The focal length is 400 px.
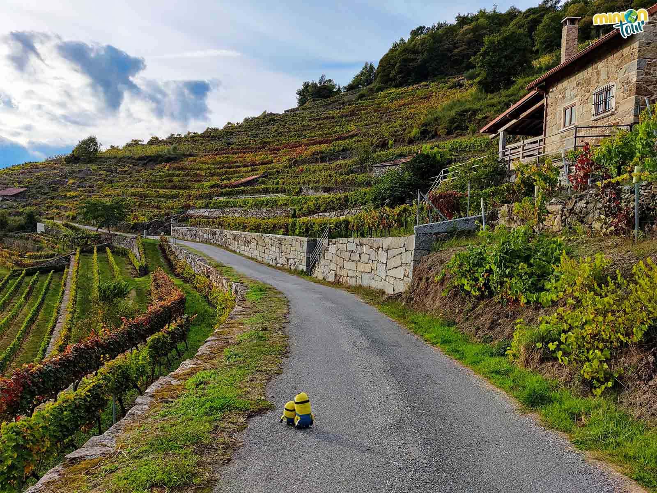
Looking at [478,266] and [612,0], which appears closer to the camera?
[478,266]

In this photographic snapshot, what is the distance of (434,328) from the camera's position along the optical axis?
26.5ft

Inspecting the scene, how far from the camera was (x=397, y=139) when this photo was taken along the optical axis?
45.0 m

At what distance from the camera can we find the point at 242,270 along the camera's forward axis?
18.4m

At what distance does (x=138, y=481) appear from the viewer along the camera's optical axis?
313 cm

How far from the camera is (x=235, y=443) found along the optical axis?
3824 millimetres

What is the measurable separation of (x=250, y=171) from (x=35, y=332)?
37935mm

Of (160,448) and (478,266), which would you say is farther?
(478,266)

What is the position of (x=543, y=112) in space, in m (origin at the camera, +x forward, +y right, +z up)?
(19.00, 10.21, 6.38)

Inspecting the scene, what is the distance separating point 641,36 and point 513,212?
29.2 feet

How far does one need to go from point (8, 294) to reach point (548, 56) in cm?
5862

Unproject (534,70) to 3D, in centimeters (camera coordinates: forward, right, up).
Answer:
(4331, 2234, 1904)

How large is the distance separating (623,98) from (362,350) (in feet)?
41.9

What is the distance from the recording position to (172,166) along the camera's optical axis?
64.2 metres

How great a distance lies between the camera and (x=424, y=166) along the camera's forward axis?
1880 centimetres

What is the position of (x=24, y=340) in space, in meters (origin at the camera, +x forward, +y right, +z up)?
(16.53, -12.57, -3.88)

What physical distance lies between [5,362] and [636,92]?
22515 mm

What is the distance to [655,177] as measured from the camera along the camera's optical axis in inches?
235

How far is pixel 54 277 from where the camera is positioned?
93.4ft

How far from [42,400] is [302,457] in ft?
23.2

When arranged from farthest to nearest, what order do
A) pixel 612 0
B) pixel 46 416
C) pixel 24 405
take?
pixel 612 0 > pixel 24 405 > pixel 46 416

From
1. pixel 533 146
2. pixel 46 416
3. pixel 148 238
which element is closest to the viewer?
pixel 46 416

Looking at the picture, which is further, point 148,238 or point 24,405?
point 148,238
